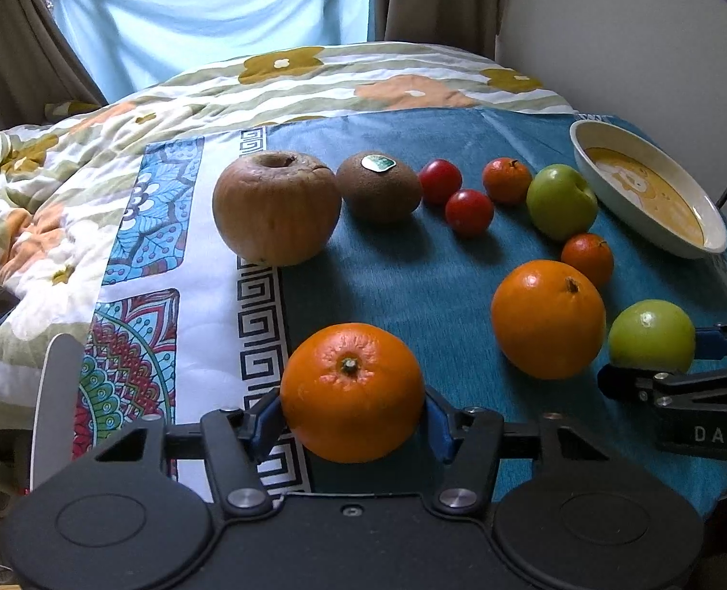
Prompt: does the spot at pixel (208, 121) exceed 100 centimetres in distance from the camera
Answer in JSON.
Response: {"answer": false}

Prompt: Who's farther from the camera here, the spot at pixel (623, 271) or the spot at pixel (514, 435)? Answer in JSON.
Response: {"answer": "spot at pixel (623, 271)"}

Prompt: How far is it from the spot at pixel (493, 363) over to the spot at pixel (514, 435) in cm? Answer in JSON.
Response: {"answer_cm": 8.8}

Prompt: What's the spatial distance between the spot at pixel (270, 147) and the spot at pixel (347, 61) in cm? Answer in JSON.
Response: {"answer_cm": 84.5}

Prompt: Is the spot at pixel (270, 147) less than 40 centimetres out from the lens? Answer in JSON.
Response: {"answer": true}

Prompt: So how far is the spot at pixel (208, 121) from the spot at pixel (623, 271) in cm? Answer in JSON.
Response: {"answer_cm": 88.0}

